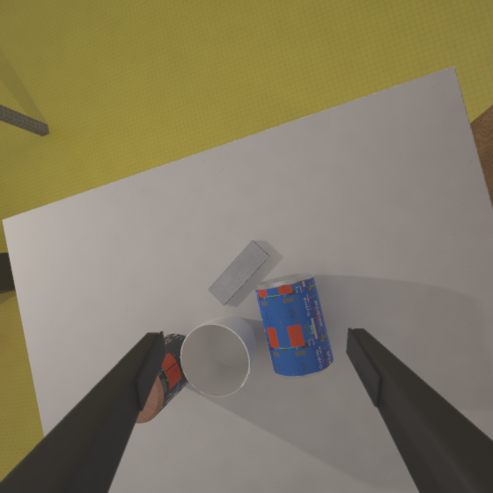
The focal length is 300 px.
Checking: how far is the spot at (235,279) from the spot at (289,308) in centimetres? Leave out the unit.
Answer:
10.7
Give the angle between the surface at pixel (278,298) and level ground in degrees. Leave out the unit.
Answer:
7
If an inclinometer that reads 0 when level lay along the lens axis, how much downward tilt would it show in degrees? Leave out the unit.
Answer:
75
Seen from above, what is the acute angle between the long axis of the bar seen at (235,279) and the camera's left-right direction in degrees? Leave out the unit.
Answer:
47
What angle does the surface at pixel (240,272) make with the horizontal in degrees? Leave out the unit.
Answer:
0
